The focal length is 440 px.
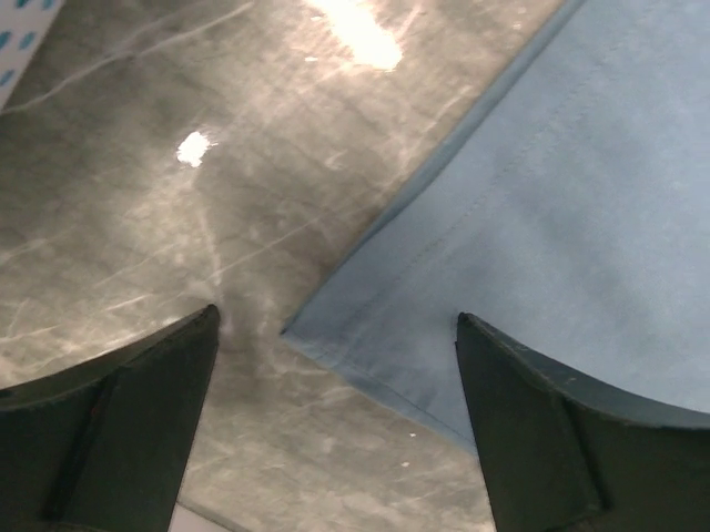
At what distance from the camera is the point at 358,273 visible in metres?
0.149

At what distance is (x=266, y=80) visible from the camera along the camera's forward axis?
126 millimetres

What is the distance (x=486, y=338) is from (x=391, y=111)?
0.237 ft

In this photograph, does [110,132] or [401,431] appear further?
[401,431]

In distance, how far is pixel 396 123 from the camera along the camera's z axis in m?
0.132

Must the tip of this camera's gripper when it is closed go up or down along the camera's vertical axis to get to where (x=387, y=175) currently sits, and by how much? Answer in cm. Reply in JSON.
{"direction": "up", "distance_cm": 4.7}

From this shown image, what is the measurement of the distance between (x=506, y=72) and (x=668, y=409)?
100mm

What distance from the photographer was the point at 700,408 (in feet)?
0.584

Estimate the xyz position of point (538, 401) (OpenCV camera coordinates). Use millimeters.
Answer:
(35, 25, 81)

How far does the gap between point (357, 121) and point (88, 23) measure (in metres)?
0.079

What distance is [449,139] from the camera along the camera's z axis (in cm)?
13.4

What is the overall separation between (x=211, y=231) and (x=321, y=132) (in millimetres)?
48

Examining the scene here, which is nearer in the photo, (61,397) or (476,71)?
(61,397)

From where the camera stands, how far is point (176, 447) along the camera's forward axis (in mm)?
114

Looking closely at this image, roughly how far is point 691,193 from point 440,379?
108 millimetres

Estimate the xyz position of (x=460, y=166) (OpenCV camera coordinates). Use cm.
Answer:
(3.4, -3.2, 13.8)

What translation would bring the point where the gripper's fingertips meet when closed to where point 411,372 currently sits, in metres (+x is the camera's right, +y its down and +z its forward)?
(0.028, 0.022, 0.014)

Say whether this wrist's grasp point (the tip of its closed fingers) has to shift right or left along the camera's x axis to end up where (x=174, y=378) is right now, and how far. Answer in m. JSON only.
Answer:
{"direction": "left", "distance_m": 0.040}

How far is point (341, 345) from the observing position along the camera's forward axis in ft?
0.518

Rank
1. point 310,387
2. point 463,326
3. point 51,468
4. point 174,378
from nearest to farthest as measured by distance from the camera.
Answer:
point 51,468 → point 174,378 → point 463,326 → point 310,387

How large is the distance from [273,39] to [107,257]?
0.087 metres

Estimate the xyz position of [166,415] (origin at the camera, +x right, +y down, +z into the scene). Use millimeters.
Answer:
(-47, 37, 108)

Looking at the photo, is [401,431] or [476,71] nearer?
[476,71]

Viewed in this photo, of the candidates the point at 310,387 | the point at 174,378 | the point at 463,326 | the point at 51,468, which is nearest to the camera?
the point at 51,468

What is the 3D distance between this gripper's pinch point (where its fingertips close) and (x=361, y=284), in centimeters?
1.5

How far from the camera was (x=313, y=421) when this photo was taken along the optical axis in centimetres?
17.0

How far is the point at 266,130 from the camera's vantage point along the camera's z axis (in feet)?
0.429
